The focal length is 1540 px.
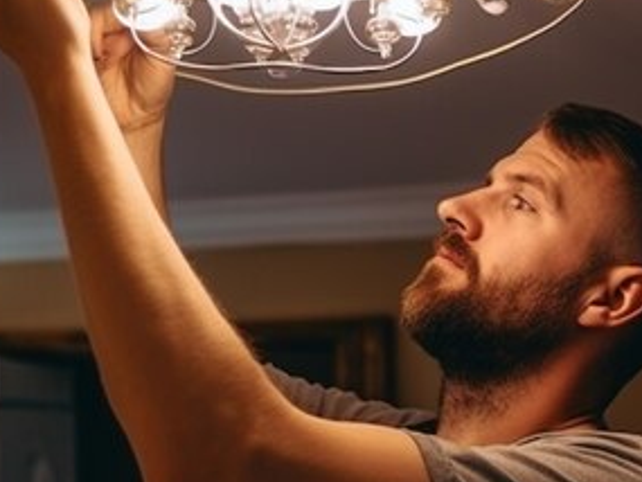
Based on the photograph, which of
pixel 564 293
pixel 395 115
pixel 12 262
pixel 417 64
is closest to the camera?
pixel 564 293

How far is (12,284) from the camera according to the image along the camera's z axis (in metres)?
4.70

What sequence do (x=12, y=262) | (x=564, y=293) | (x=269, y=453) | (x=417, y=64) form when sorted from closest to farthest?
(x=269, y=453)
(x=564, y=293)
(x=417, y=64)
(x=12, y=262)

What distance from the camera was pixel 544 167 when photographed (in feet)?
4.21

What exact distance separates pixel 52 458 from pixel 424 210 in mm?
1390

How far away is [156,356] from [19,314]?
12.7ft

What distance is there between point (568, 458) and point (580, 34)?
1.72 m

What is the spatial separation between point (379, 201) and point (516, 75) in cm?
132

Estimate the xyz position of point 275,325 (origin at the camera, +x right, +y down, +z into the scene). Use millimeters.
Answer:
(-128, 239, 4394)

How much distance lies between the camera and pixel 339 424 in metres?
0.95

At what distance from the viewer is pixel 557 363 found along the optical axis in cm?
128

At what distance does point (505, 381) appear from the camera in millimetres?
1284

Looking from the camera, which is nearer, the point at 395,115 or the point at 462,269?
the point at 462,269

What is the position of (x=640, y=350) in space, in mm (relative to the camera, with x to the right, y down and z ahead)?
(271, 93, 1308)

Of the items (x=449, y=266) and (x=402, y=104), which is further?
(x=402, y=104)

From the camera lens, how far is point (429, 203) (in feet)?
13.9

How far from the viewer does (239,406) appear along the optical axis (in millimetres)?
904

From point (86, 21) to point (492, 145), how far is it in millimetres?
2735

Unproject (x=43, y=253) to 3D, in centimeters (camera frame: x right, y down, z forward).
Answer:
(-83, 4, 466)

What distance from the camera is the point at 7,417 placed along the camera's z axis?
4.38 m

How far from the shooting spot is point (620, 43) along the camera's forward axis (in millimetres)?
2751

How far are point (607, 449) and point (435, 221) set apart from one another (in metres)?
3.15

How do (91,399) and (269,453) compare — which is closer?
(269,453)
